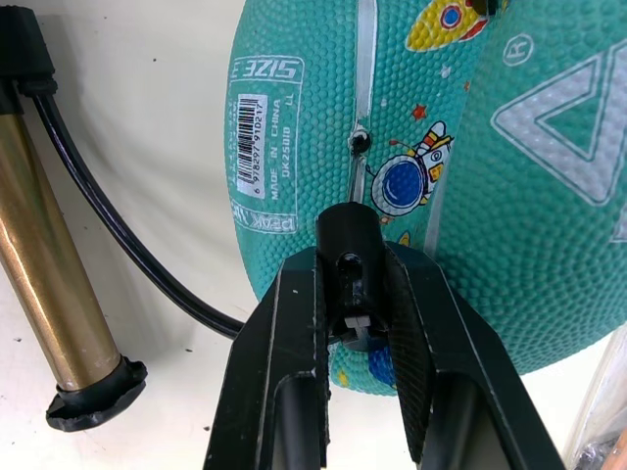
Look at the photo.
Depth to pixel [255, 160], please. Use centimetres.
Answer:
11.4
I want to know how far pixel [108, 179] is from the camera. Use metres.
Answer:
0.177
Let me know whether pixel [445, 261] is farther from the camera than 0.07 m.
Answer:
Yes
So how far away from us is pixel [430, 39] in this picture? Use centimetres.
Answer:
10.1
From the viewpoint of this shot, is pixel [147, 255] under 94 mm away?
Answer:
No
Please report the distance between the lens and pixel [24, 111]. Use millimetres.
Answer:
156
